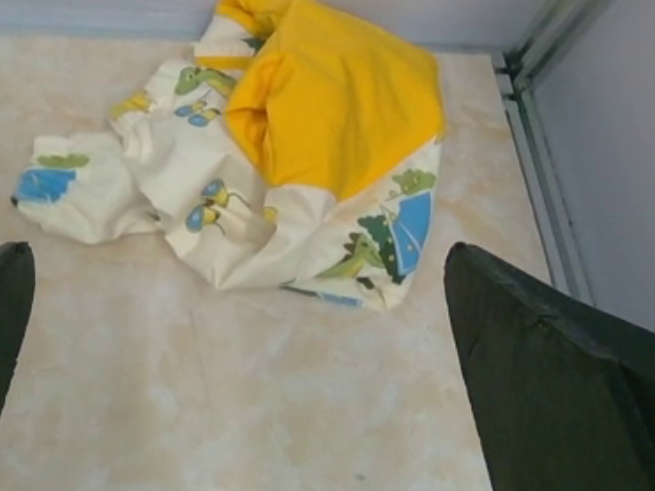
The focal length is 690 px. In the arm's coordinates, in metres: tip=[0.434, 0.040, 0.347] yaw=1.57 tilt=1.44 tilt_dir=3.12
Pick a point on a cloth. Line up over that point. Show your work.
Cloth: at (279, 154)
Where the gripper would land: (171, 476)
Offset right in the image ≈ 0.053 m
Offset up in the image ≈ 0.175 m
Image right, in the arm's axes = (cos(yaw), sin(yaw)) = (cos(1.57), sin(1.57)) = (0.001, 1.000)
Image up, in the arm's axes = (-sin(yaw), cos(yaw)) = (-1.000, 0.001)
Move = offset right × image right + offset up × image up = 0.053 × (0.001, 1.000) + 0.175 × (-1.000, 0.001) = (-0.175, 0.053) m
Goal = tip + move = (0.434, 0.040) + (-0.175, 0.053) = (0.259, 0.093) m
Length of the move = √((-0.175)² + 0.053²) = 0.183 m
Already lined up (within 0.02 m)? 0.183 ≥ 0.02, so no
